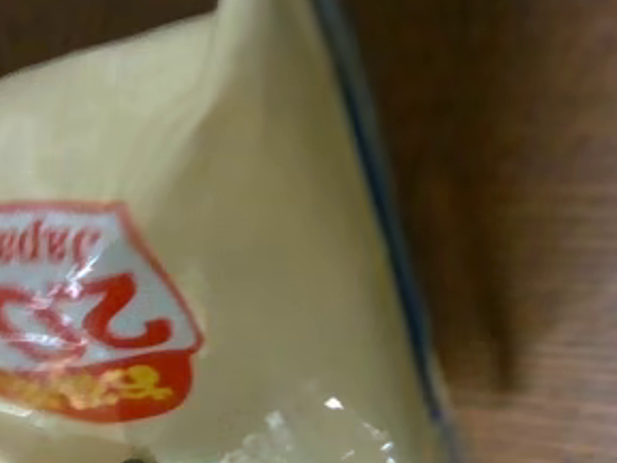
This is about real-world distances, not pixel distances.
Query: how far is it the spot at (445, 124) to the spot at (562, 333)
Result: 0.035 metres
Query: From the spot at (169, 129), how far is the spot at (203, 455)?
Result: 0.041 metres
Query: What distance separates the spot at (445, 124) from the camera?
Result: 0.093 metres
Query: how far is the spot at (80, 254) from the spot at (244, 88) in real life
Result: 0.027 metres
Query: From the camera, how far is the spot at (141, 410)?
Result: 0.087 metres
